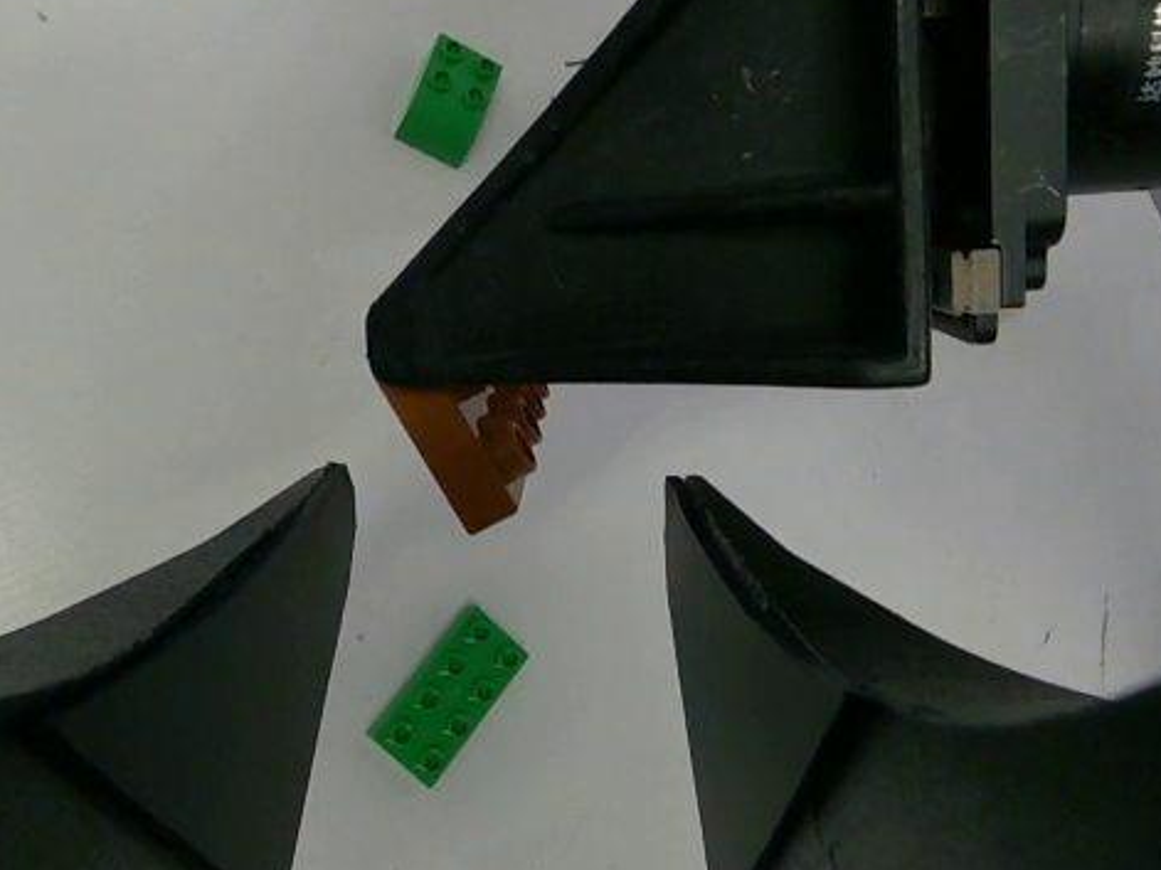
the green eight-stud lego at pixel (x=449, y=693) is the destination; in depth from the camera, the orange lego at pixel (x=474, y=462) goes farther
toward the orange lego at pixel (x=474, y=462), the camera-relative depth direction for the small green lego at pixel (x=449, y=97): closer
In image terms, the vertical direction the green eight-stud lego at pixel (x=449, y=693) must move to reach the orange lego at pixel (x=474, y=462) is up.
